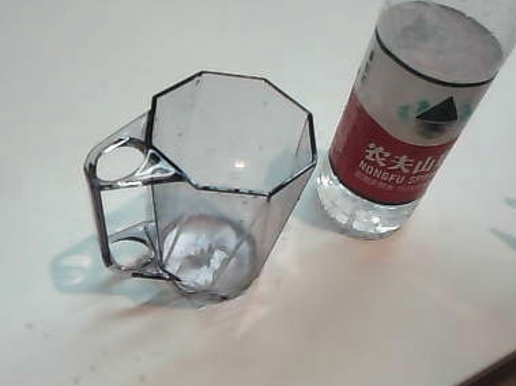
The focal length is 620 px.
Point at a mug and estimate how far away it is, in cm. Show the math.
Location: (225, 142)
Edge pixels: (140, 276), (245, 76)
Size in the image = √((245 − 140)² + (276 − 76)²) = 226 px
Actual size ≈ 11.8 cm
Distance = focal length × actual size ÷ size in the image = 620 × 11.8 ÷ 226 = 32.4 cm
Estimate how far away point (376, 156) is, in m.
0.33
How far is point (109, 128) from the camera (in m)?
0.41
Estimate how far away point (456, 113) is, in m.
0.30
